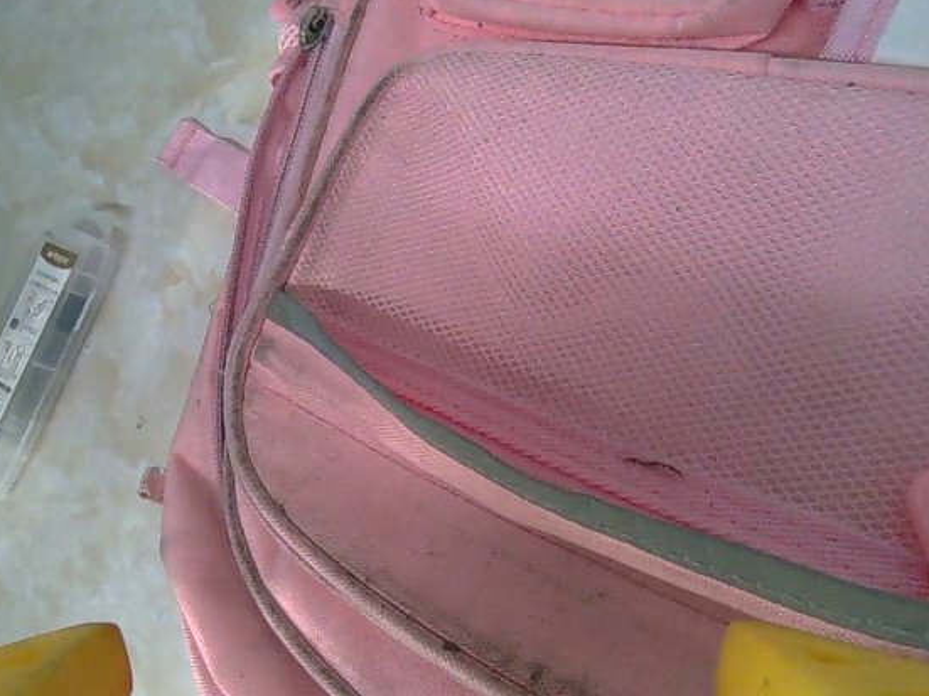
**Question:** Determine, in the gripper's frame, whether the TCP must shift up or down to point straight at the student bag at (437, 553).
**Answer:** down

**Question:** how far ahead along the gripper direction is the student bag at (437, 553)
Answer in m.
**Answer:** 0.051

